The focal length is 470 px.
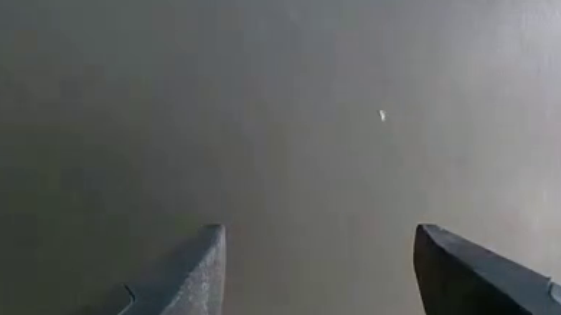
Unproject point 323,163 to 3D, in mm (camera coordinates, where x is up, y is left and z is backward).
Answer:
(-2, -13, -142)

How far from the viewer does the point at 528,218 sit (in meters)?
0.18

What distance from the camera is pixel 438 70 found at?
0.16 m

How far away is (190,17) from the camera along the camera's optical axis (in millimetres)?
128

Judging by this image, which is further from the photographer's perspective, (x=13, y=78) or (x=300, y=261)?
(x=300, y=261)

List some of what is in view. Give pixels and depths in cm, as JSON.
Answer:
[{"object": "black mat", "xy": [304, 73], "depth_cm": 14.1}]

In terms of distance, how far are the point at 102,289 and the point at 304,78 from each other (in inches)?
3.17

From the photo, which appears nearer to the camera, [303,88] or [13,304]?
[13,304]

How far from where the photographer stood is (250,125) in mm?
133

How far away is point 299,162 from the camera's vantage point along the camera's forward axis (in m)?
0.14

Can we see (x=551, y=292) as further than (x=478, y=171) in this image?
No

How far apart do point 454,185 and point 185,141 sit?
9.4 cm

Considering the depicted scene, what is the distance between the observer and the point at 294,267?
13.6cm

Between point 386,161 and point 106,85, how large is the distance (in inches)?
3.40

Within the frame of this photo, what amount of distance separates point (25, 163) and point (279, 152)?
6.5 centimetres

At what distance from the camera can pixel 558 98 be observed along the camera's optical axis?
0.18 m

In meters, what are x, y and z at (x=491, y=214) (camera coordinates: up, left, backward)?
(-0.021, -0.077, -0.168)

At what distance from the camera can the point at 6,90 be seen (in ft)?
0.36
